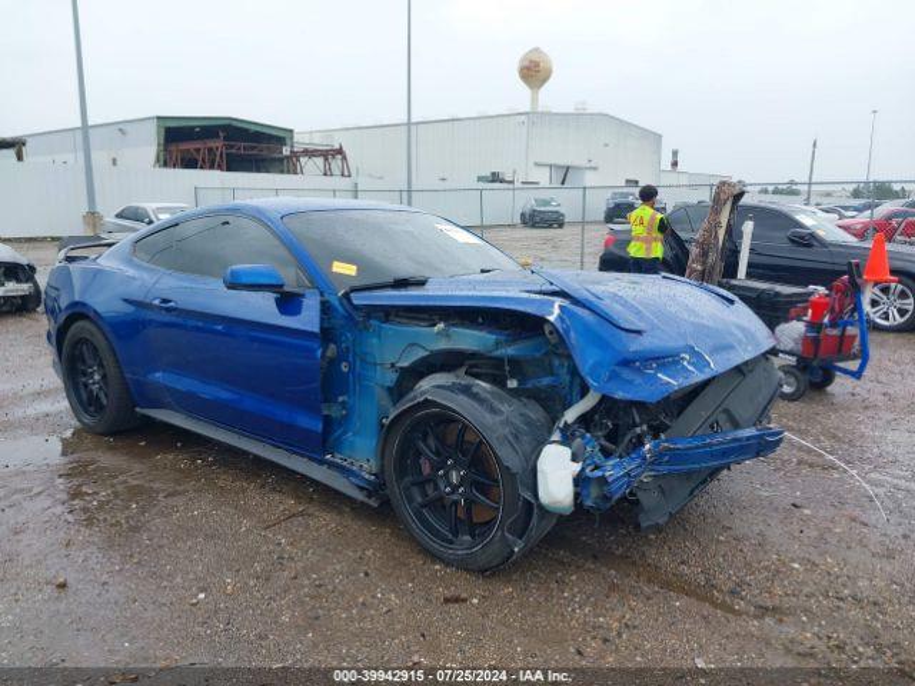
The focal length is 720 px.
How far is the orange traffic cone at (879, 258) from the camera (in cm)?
542.2
